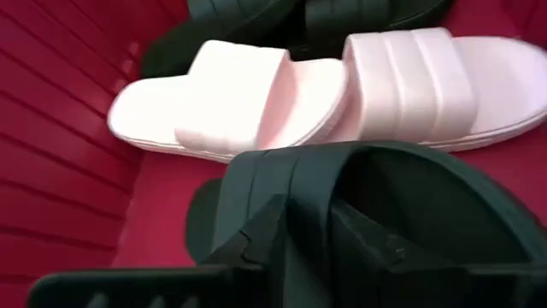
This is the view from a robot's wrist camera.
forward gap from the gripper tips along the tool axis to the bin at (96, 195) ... 13.8 centimetres
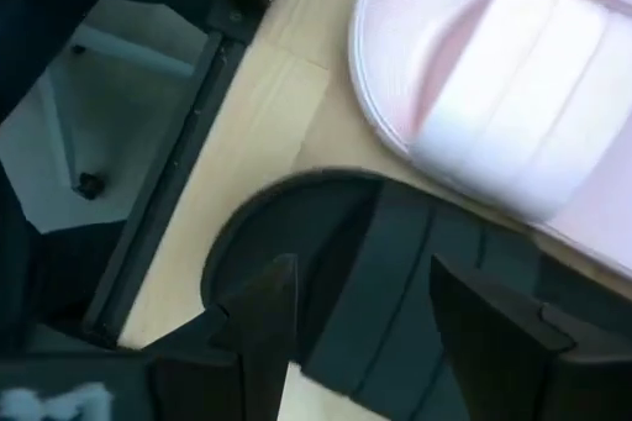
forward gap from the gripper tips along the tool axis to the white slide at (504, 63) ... 7.7 centimetres
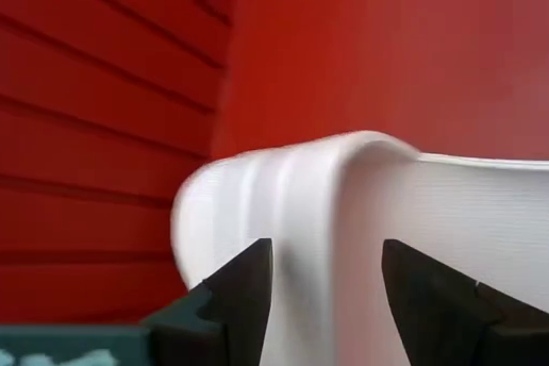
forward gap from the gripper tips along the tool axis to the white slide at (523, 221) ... 2.1 centimetres
